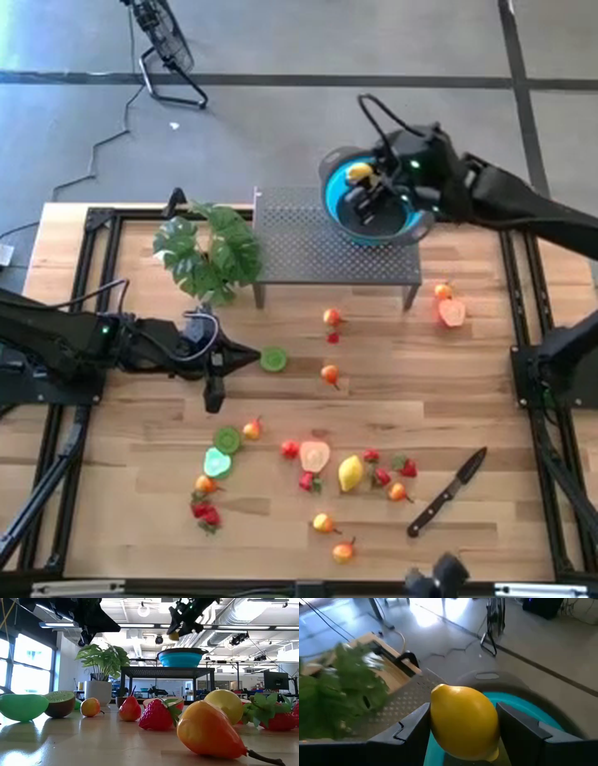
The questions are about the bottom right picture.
Operator: Give me the side offset to the yellow lemon located at (462,721), measured from the fingertips.
Robot: left: 0.5 cm
